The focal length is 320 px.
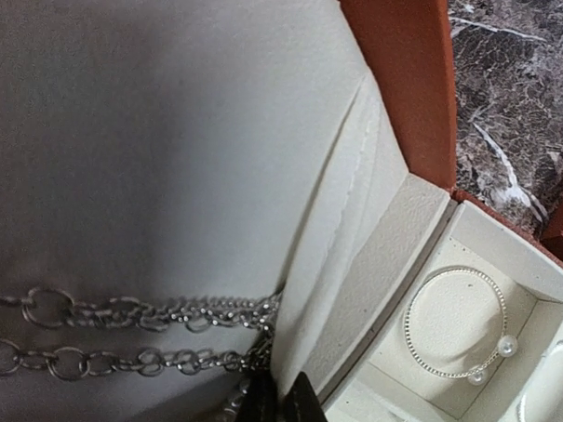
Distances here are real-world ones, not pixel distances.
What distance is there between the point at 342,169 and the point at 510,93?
6.72 inches

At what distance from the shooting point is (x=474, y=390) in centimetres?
12.9

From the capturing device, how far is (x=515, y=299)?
13.4cm

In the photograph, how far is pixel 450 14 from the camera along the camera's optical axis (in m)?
0.176

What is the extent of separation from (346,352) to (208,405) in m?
0.051

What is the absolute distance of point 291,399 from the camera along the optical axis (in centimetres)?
7.1

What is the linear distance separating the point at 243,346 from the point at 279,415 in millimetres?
22

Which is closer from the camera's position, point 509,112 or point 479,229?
point 479,229

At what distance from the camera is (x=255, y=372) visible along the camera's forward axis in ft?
0.259

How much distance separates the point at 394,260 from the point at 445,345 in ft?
0.261

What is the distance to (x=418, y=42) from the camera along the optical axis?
0.049 m

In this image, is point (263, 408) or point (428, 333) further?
point (428, 333)

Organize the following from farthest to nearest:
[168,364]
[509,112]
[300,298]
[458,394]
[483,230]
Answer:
[509,112]
[458,394]
[483,230]
[300,298]
[168,364]

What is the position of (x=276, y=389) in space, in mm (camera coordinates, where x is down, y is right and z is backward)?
(48, -1, -76)

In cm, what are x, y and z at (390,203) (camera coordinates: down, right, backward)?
(-0.3, 3.8, -10.7)

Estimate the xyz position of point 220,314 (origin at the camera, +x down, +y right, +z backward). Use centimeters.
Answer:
(2.2, -1.3, -6.4)

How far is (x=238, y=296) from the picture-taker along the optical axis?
0.215ft

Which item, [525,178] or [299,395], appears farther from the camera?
[525,178]

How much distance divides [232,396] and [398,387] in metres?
0.104

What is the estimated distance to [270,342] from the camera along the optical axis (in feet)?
0.258

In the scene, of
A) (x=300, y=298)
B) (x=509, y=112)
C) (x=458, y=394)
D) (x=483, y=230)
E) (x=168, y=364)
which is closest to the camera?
(x=168, y=364)

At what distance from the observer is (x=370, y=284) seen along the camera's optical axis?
0.341 ft

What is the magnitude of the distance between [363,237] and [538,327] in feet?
0.371
